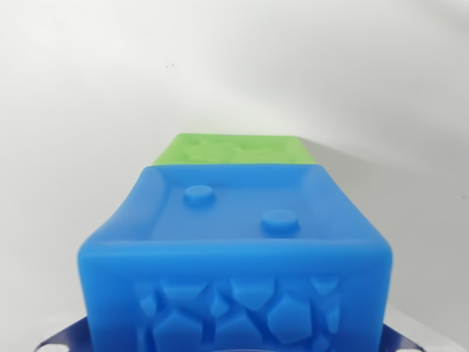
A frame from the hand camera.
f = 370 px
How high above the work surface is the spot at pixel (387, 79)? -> About 0 millimetres.
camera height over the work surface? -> About 160 millimetres.
